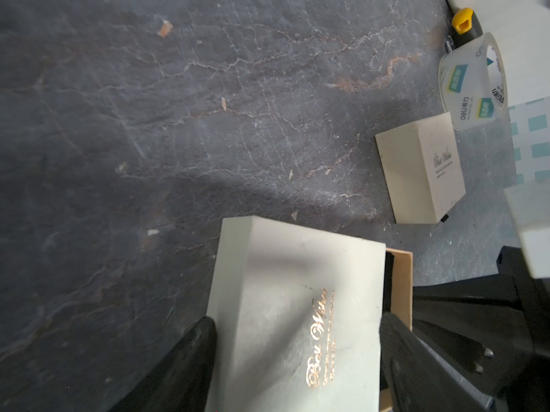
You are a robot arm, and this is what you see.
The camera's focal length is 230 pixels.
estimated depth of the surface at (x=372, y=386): 4.9 in
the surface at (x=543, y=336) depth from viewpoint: 4.3 in
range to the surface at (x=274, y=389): 3.6 in
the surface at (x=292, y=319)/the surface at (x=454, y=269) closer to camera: The surface at (x=292, y=319)
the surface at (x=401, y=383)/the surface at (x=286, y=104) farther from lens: The surface at (x=286, y=104)
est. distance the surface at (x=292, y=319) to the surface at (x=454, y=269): 10.8 in
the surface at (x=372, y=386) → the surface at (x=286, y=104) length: 6.4 in
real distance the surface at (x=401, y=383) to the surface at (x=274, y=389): 1.9 in
